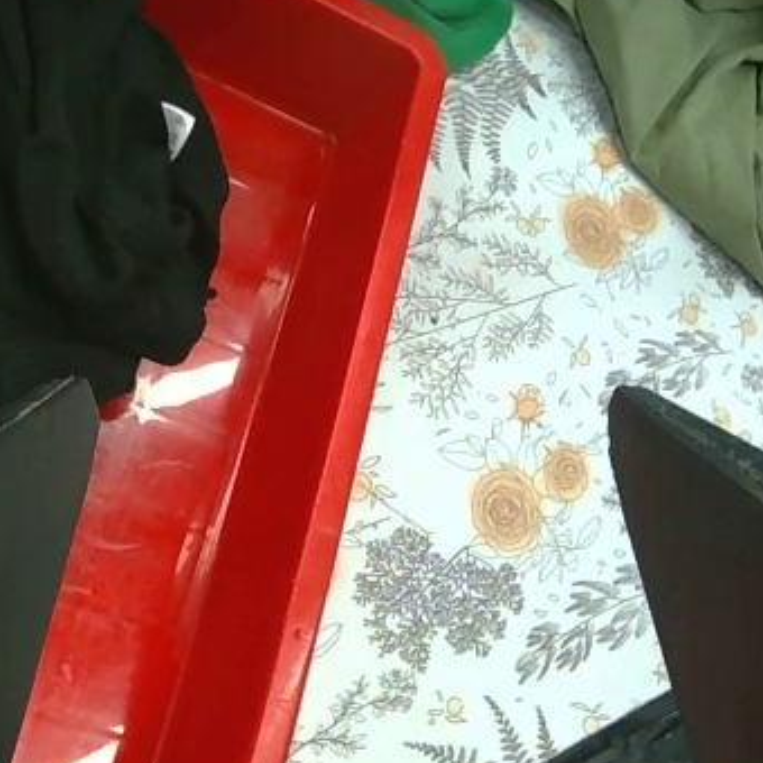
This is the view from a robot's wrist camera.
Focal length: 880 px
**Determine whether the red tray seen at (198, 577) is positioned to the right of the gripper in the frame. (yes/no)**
No.

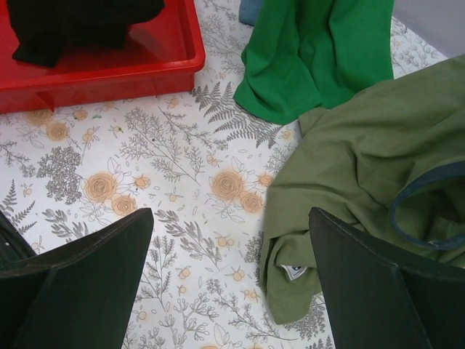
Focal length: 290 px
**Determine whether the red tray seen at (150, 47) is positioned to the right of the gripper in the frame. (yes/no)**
No.

